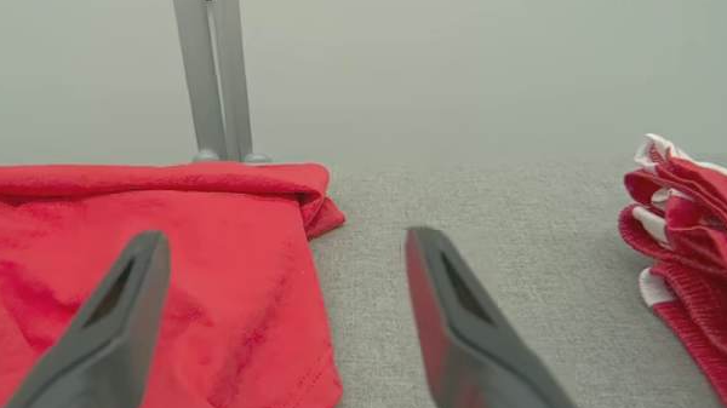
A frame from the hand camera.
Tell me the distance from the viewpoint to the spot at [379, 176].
44.0 cm
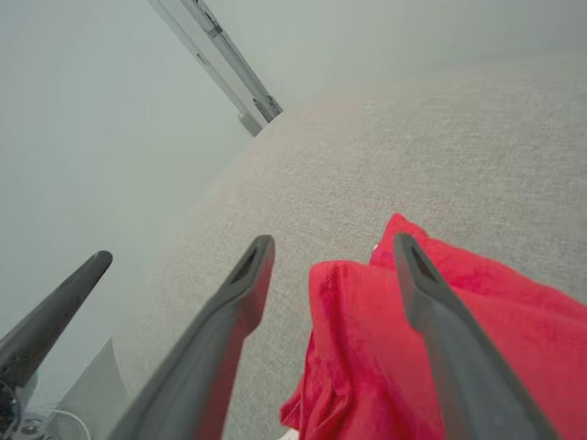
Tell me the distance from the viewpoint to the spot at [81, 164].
87.1 cm
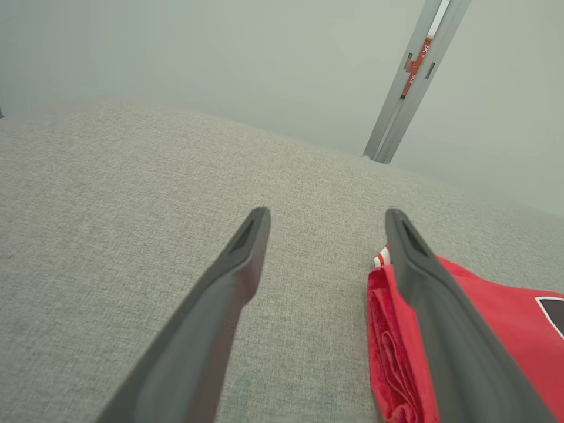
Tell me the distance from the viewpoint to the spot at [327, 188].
32.2 cm
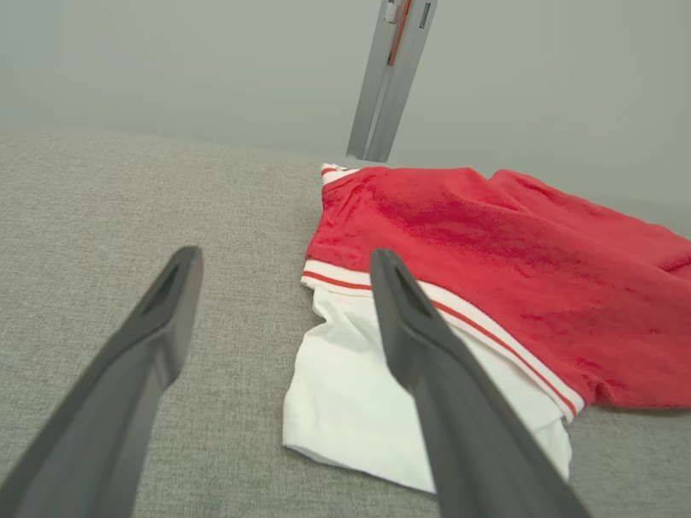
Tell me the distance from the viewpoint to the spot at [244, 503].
16.2 cm
